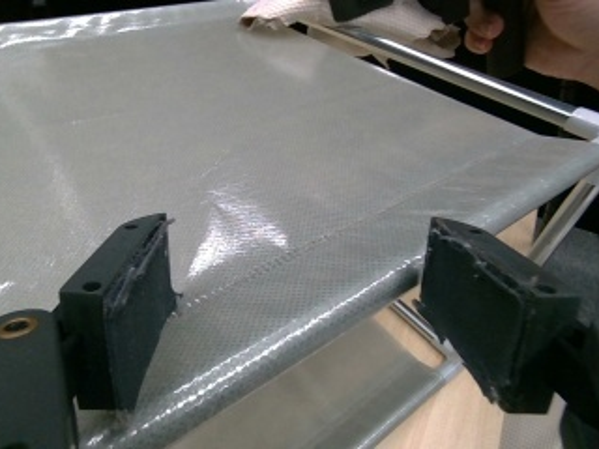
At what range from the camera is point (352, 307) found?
0.325 ft

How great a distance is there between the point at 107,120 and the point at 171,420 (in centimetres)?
20.1

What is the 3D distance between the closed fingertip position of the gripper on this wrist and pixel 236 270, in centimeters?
3.6

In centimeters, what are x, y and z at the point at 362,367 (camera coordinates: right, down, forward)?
(4.5, 10.5, 30.1)

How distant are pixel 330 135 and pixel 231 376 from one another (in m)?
0.169

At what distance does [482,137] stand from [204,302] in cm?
19.2

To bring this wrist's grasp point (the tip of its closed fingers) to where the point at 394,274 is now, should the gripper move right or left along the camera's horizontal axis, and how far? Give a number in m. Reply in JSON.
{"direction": "right", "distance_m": 0.025}

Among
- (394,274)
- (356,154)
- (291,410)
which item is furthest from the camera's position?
(291,410)

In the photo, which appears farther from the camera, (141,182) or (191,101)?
(191,101)

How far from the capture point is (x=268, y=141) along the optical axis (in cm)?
21.9

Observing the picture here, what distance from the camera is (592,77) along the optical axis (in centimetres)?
28.4

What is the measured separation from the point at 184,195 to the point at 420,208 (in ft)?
0.327

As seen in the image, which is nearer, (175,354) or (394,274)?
(175,354)

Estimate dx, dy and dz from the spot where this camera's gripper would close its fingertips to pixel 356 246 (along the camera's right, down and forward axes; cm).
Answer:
(1.7, -0.1, 1.1)

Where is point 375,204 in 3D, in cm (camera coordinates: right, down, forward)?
(3.3, -0.9, 18.2)

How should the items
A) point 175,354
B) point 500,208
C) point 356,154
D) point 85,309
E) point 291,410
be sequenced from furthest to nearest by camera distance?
point 291,410, point 356,154, point 500,208, point 175,354, point 85,309

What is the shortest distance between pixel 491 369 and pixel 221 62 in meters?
0.283

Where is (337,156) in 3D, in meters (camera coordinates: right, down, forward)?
(0.019, -0.035, 0.212)

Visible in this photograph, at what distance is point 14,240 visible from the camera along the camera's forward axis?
0.151 m

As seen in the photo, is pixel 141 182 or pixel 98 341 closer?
pixel 98 341

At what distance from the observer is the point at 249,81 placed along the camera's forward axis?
0.276 m

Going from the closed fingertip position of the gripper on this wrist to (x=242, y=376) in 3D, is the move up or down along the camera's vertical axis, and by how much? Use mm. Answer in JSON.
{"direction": "down", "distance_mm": 23}

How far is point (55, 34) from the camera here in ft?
1.047

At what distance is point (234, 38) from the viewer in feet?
1.123

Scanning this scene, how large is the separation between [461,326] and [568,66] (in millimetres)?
277

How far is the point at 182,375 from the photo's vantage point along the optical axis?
0.079m

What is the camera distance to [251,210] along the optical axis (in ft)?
0.574
